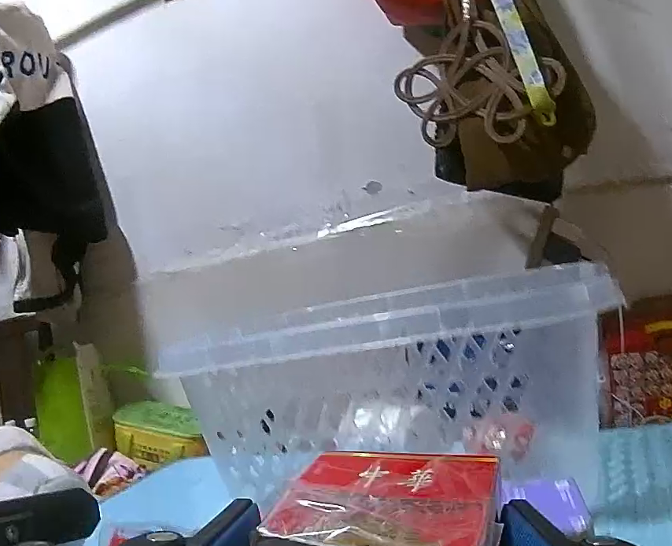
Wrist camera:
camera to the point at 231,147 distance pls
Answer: 1310mm.
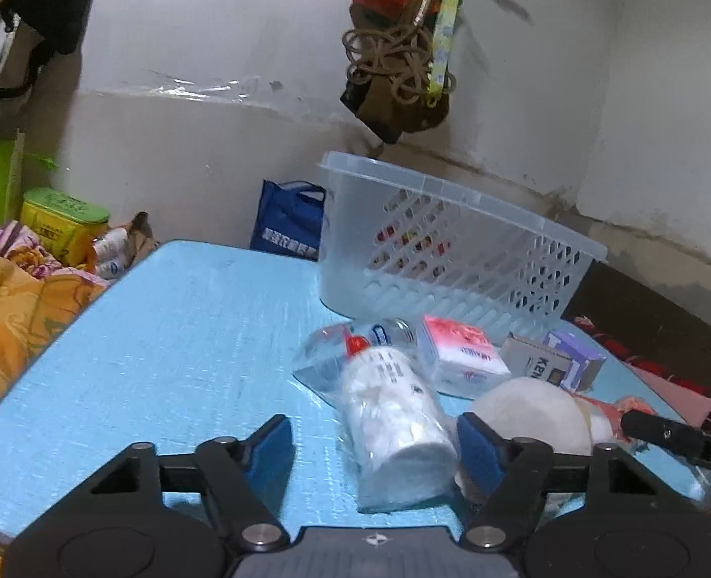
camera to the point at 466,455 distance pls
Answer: 120mm.
